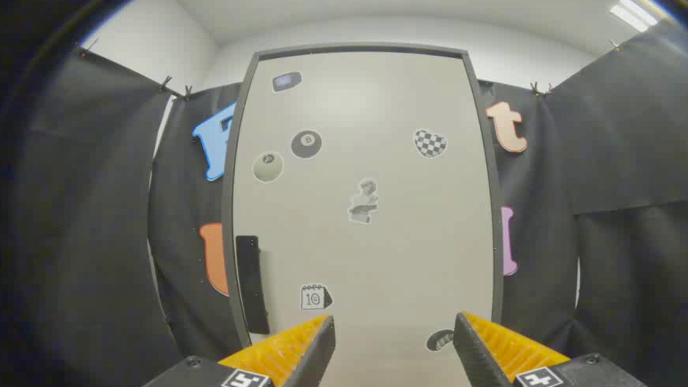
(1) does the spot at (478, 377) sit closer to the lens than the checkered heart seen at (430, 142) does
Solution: yes
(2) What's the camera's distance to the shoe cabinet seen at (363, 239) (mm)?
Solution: Roughly 346 millimeters.
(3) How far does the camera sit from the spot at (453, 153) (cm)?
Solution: Depth: 36.1 centimeters.
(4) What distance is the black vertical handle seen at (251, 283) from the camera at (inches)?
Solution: Looks like 13.5 inches.
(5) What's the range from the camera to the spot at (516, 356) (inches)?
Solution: About 2.6 inches from the camera.
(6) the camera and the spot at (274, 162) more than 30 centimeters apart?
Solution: yes
